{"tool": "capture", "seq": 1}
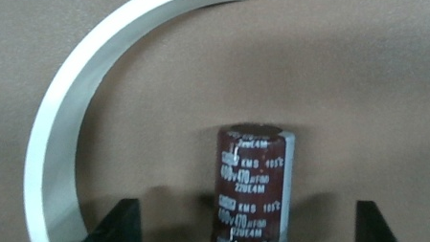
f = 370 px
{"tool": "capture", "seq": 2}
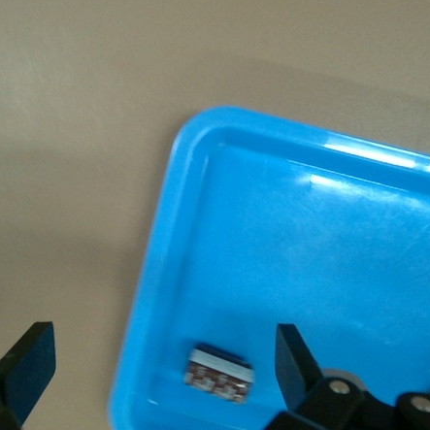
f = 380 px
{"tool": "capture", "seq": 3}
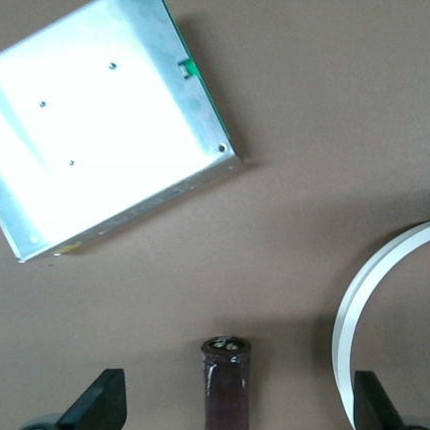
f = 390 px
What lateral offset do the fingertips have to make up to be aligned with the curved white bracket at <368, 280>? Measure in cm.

Just about 6.7 cm to the right.

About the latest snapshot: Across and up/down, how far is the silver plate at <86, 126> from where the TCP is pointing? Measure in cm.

Move the gripper 8.1 cm to the left and 12.0 cm up.

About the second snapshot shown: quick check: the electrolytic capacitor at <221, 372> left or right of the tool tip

The electrolytic capacitor at <221, 372>? right.

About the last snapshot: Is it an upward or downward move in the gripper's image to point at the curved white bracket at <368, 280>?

Shift up.

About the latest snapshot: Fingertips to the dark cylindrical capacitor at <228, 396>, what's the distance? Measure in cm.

6.4 cm away.

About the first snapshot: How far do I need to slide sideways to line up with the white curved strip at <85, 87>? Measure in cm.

Estimate: 6.2 cm to the left.

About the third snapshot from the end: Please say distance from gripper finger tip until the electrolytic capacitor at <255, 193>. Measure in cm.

3.7 cm away.

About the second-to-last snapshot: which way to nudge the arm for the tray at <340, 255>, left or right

My answer: right.

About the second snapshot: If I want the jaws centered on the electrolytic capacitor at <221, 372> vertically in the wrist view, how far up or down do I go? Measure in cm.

Just 6.8 cm down.

